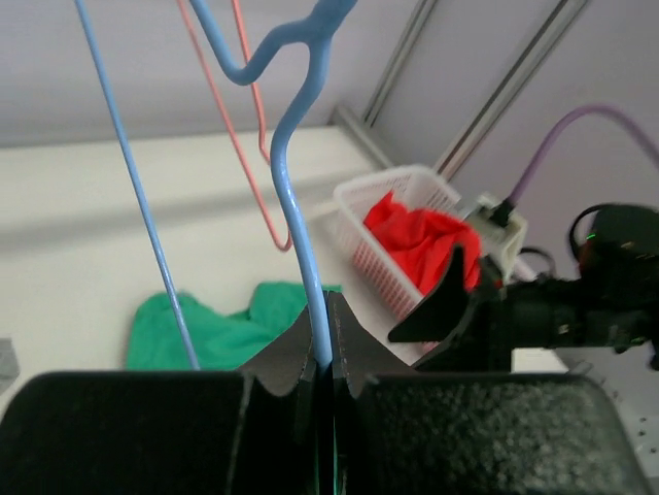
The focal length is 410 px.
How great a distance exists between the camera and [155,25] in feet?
1.970

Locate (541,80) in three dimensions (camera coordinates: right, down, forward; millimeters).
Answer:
(376, -310, 718)

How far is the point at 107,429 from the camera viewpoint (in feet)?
0.102

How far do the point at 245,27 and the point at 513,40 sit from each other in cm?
48.8

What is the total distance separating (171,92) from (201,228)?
26.3 centimetres

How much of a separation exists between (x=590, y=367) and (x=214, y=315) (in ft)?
2.303

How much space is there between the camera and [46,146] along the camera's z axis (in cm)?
62.4

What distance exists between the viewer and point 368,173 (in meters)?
0.897

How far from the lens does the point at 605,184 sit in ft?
2.223

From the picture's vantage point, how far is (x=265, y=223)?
689mm

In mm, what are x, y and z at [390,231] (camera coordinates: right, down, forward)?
(99, -37, 677)

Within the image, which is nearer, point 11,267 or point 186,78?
point 11,267

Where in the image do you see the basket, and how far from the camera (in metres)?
(362, 242), 0.630 metres

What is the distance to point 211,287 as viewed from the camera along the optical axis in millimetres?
573

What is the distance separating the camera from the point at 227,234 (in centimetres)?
64.3

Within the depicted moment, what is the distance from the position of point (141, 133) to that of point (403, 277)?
53.8 centimetres

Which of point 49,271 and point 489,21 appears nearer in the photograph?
point 49,271

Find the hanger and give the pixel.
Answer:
(300, 259)

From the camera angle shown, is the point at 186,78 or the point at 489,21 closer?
the point at 186,78
